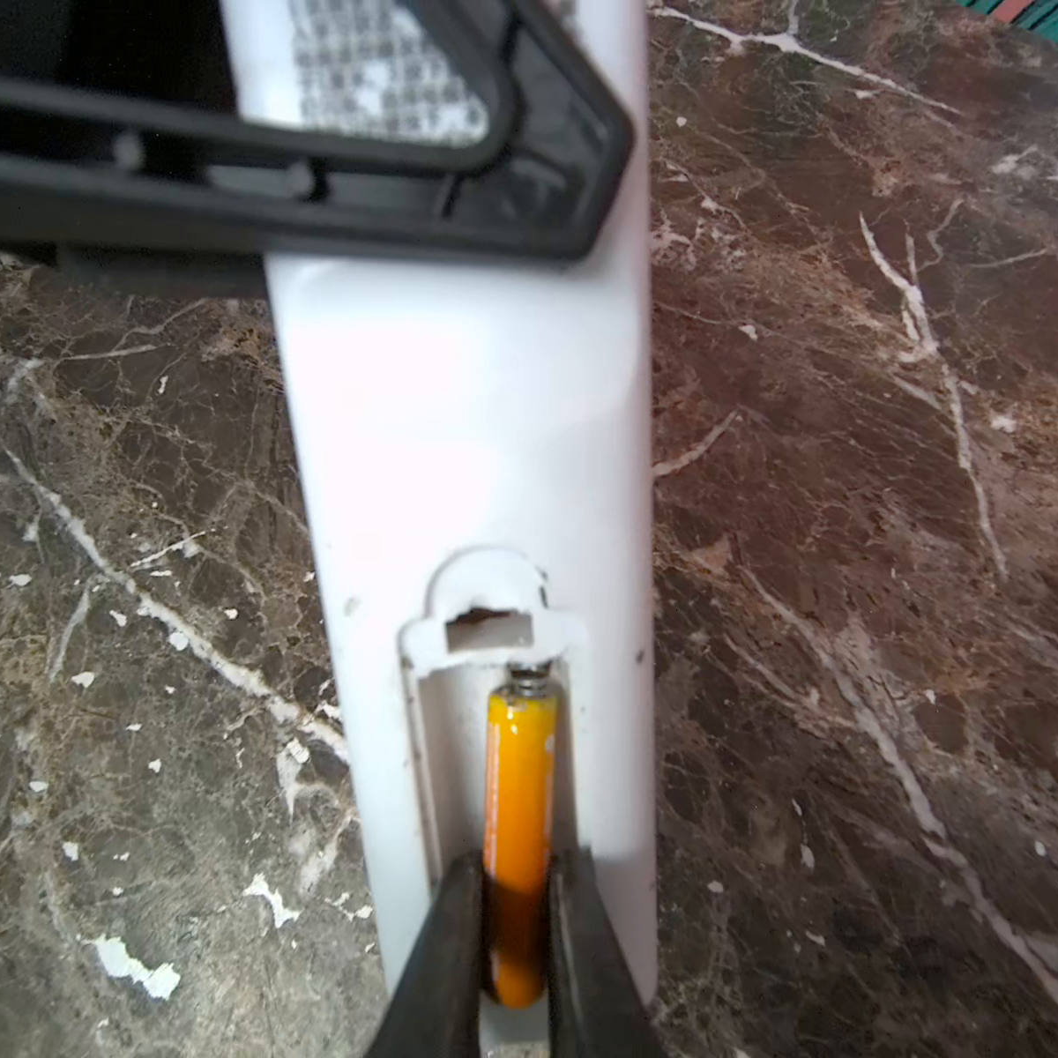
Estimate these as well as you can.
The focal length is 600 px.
> What does the battery measure lengthwise?
A) 5 cm
B) 2 cm
A
